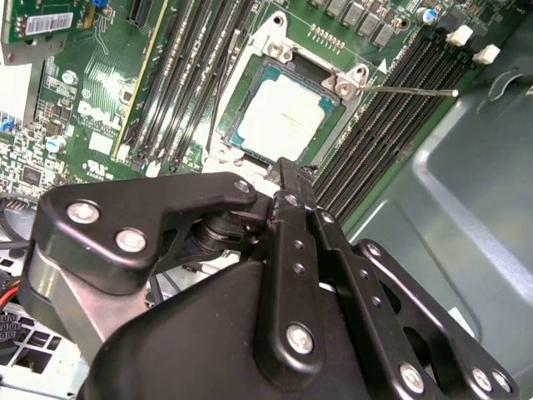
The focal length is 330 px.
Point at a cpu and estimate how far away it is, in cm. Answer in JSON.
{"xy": [283, 117], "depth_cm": 19.7}
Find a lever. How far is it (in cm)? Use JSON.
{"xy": [412, 91], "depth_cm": 14.9}
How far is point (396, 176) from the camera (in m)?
0.227
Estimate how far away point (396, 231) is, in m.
0.208
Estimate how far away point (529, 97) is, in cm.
16.4
